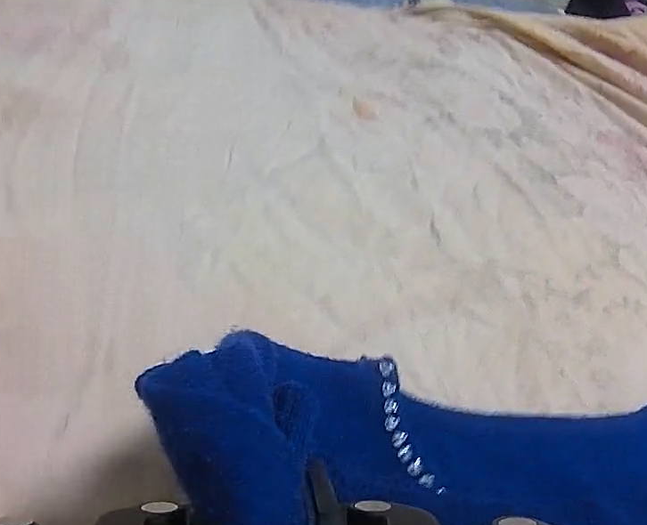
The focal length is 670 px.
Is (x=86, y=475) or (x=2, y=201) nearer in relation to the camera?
(x=86, y=475)

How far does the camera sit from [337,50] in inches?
18.91

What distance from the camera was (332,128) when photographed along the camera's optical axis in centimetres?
38.6

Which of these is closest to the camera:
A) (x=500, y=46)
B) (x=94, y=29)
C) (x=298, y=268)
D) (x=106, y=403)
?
(x=106, y=403)

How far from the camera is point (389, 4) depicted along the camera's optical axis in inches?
30.07

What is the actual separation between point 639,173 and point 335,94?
0.25m

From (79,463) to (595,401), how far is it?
0.22m

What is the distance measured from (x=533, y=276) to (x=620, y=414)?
0.295 feet

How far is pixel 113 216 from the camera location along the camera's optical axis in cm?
27.7

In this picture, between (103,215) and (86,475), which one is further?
(103,215)

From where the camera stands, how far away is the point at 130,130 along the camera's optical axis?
0.33 meters

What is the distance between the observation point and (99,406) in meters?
0.21

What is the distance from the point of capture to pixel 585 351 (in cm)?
30.2

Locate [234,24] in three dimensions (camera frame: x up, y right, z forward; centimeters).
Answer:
(17.8, -6.3, 47.3)

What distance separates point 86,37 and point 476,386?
322 mm

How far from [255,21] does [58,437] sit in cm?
38.1

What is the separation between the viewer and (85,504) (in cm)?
18.0

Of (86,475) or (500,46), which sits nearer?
(86,475)

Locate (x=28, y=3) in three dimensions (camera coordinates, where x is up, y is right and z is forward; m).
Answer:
(0.193, -0.208, 0.424)

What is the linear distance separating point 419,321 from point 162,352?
11.1cm

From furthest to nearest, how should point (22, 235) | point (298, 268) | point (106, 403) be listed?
point (298, 268)
point (22, 235)
point (106, 403)

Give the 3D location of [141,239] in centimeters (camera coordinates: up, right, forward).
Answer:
(1.0, -7.5, 27.1)

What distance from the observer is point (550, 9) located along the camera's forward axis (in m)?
1.02
